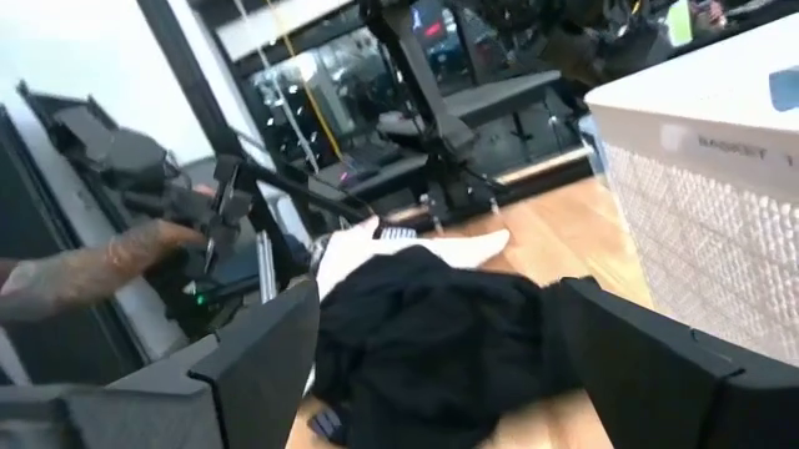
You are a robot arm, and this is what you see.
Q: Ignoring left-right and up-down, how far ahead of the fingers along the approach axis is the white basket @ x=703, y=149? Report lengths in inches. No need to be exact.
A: 2 inches along the approach axis.
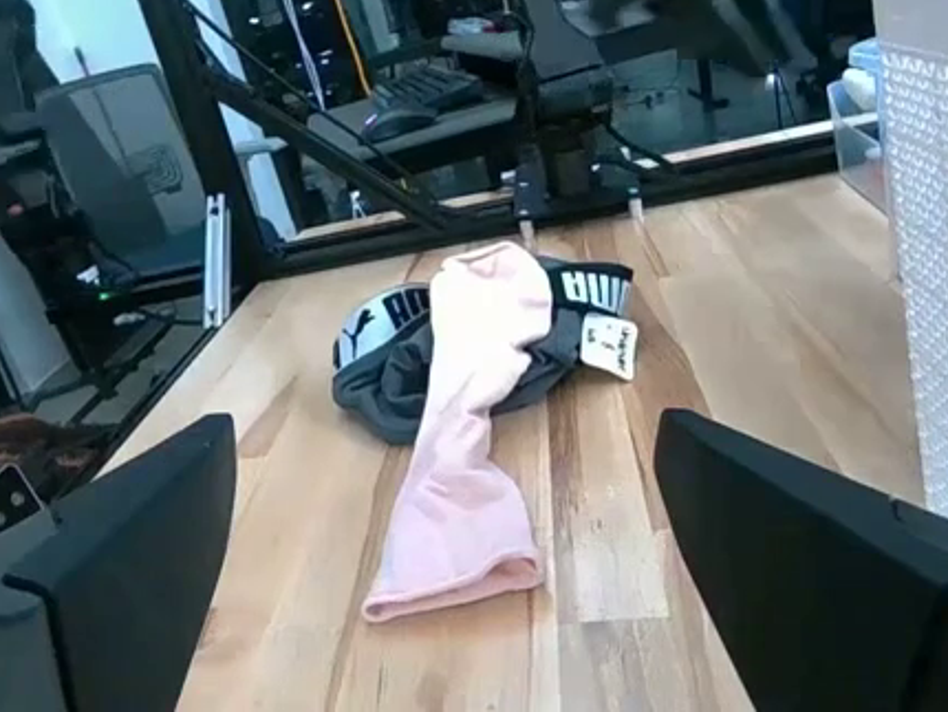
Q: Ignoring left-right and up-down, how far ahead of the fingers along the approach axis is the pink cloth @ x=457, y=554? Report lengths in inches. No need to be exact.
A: 7 inches along the approach axis.
